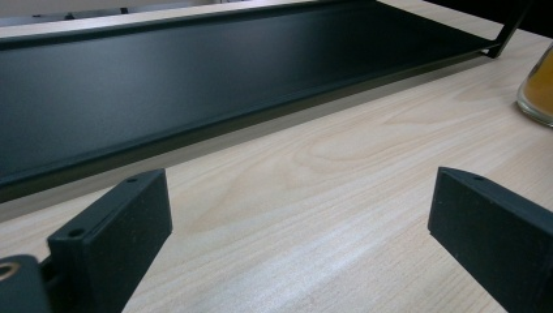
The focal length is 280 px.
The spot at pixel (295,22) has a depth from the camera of 18.3 inches.
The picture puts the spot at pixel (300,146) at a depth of 10.1 inches.
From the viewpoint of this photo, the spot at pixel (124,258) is 2.8 inches away.
